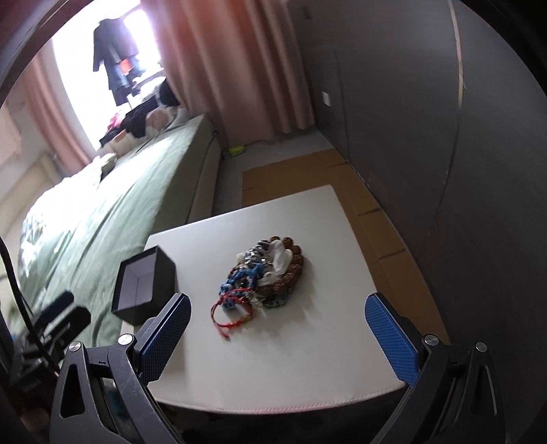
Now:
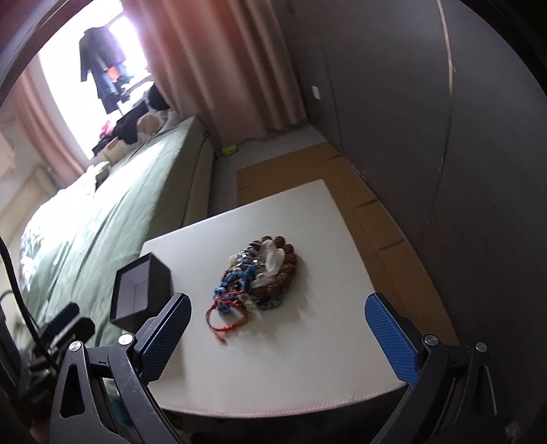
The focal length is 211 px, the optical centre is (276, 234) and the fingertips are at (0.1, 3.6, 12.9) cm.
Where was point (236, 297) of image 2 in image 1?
[242, 294]
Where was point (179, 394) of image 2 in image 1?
[179, 389]
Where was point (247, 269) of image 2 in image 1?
[254, 268]
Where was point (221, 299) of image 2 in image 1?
[227, 295]
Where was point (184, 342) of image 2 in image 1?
[186, 337]
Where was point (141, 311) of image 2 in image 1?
[144, 304]
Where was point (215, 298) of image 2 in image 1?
[221, 294]
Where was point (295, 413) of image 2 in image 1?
[296, 410]
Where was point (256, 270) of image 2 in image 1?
[264, 269]
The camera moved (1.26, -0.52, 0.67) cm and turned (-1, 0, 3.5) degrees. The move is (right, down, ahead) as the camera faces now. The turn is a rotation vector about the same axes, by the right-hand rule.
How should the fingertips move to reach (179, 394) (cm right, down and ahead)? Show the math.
In image 1: (179, 389)
Lens distortion: too large to triangulate
Depth ~ 20.7 cm
Right of the camera ~ -13.4 cm
Down from the camera ~ 22.4 cm
From the fingertips = (right, down, depth) - fingertips = (-13.4, 22.4, 20.7) - (0.1, 3.6, 12.9) = (-13.5, 18.8, 7.8) cm
Is that point where the fingertips would close? no
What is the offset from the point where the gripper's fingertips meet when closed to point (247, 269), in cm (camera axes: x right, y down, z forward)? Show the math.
In image 1: (254, 268)
Lens distortion: small
Corrected for the turn = (254, 268) rotated by (1, 0, -3.5) degrees = (256, 266)
Disparity in x = 256 - 247 = 9 px, too small to triangulate
Depth ~ 27.6 cm
Right of the camera ~ -3.9 cm
Down from the camera ~ 4.7 cm
From the fingertips = (right, down, depth) - fingertips = (-3.9, 4.7, 27.6) - (0.1, 3.6, 12.9) = (-4.0, 1.1, 14.7) cm
Is that point where the fingertips would close? no
